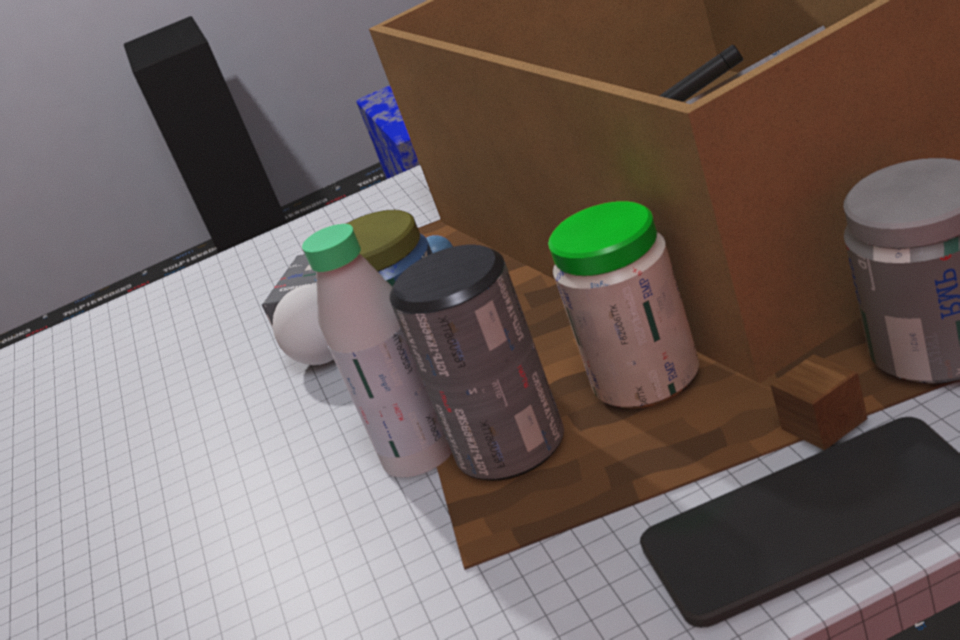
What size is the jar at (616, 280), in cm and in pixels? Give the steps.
Physical size ≈ 11.8 cm
Edges: (592, 207), (657, 403)
Size in the image = √((657 − 592)² + (403 − 207)²) = 206 px
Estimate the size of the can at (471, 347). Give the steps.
Physical size ≈ 13.3 cm
Edges: (436, 252), (520, 475)
Size in the image = √((520 − 436)² + (475 − 252)²) = 238 px
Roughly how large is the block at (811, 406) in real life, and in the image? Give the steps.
Physical size ≈ 4.9 cm
Edges: (782, 427), (857, 375)
Size in the image = √((857 − 782)² + (427 − 375)²) = 91 px
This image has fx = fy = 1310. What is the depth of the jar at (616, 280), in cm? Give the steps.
Distance = focal length × physical size ÷ size in the image = 1310 × 11.8 ÷ 206 = 75.0 cm
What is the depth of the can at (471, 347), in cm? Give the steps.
Distance = focal length × physical size ÷ size in the image = 1310 × 13.3 ÷ 238 = 73.2 cm
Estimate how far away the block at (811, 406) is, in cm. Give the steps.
Distance = focal length × physical size ÷ size in the image = 1310 × 4.9 ÷ 91 = 70.5 cm
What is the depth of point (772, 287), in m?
0.73
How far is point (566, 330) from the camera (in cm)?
86.4
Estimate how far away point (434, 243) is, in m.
0.98
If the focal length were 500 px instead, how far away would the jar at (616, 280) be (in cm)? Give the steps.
Distance = focal length × physical size ÷ size in the image = 500 × 11.8 ÷ 206 = 28.6 cm
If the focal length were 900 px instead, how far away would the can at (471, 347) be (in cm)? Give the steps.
Distance = focal length × physical size ÷ size in the image = 900 × 13.3 ÷ 238 = 50.3 cm
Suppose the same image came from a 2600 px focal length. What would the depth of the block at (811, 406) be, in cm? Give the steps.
Distance = focal length × physical size ÷ size in the image = 2600 × 4.9 ÷ 91 = 140.0 cm
